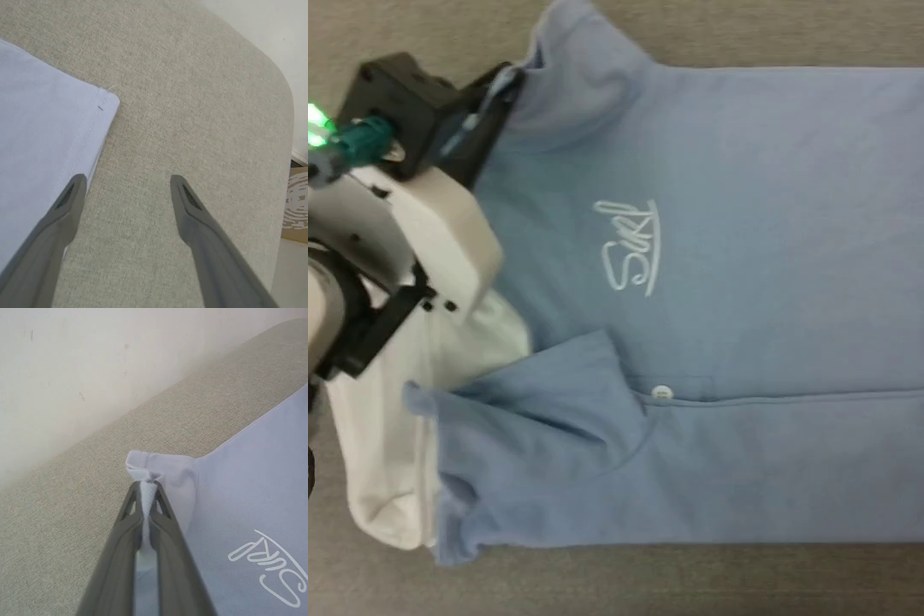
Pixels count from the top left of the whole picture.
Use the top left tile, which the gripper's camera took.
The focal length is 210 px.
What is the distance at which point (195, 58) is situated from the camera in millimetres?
227

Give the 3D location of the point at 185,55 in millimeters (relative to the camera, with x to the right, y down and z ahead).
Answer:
(31, -101, 220)

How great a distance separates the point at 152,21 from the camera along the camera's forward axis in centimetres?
20.8

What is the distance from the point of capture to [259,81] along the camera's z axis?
27.9 cm

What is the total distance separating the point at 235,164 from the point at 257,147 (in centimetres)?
4.4

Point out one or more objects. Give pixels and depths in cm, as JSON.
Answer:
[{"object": "hem", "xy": [86, 128], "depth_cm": 15.5}]

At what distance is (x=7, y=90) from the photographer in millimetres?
132

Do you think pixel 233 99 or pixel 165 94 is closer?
pixel 165 94

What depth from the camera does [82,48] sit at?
16.4 centimetres

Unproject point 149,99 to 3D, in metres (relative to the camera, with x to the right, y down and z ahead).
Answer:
(-0.004, -0.048, 0.188)

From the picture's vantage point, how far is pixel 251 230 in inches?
9.23

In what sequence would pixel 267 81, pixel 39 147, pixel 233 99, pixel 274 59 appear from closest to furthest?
pixel 39 147 < pixel 233 99 < pixel 267 81 < pixel 274 59

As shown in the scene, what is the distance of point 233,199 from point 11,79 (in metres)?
0.221

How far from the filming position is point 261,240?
244mm

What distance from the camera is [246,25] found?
1.295 ft

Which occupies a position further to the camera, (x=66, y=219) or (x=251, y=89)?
(x=251, y=89)

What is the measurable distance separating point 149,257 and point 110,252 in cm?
3.4

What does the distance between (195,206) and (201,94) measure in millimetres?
158
